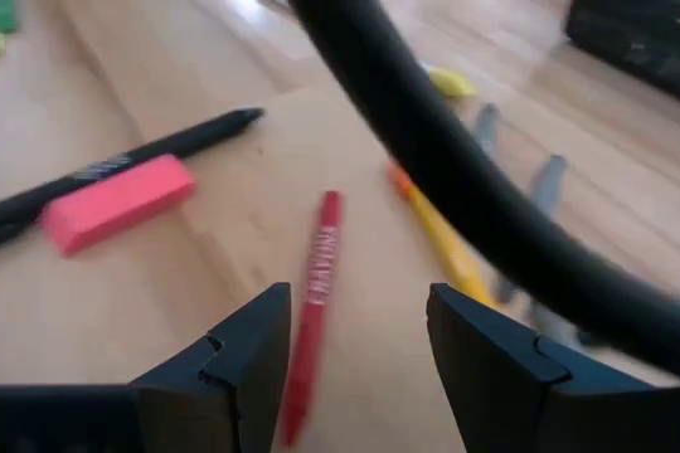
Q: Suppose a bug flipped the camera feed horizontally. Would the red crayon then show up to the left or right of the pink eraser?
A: left
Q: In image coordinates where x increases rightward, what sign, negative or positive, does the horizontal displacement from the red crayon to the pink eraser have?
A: negative
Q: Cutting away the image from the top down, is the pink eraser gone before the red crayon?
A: yes
